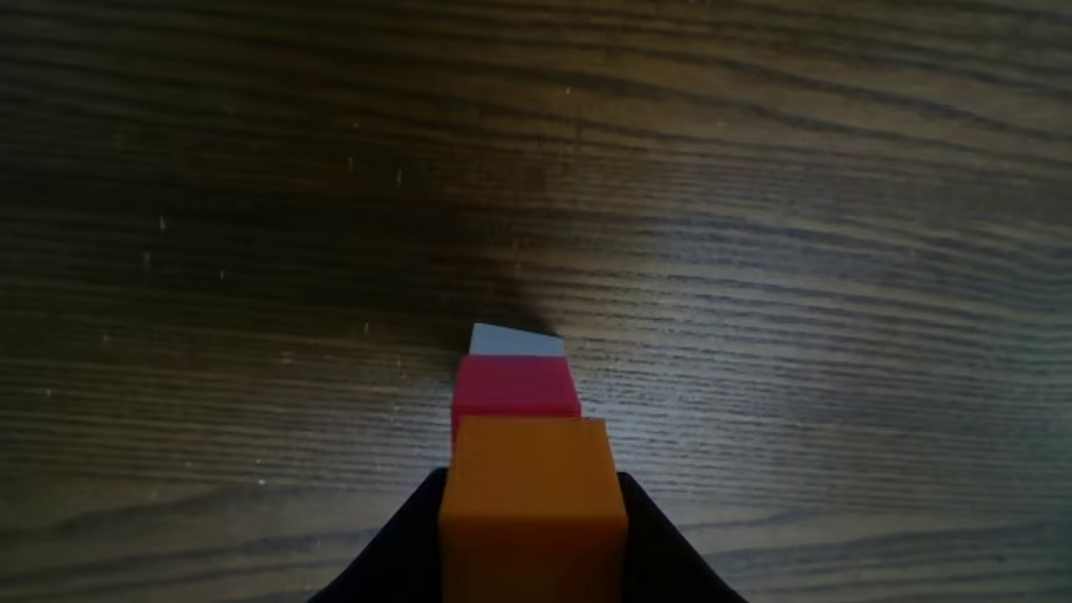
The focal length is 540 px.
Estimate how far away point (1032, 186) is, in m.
0.15
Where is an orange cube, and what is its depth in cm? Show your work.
Position in the image: (533, 525)
Edges: (441, 510), (623, 510)
Size in pixels = 623 - 441 = 182 px
Actual size ≈ 2.6 cm
Depth = focal length * actual size / size in pixels = 540 * 2.6 / 182 = 7.7 cm
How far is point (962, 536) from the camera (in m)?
0.18
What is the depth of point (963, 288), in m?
0.16
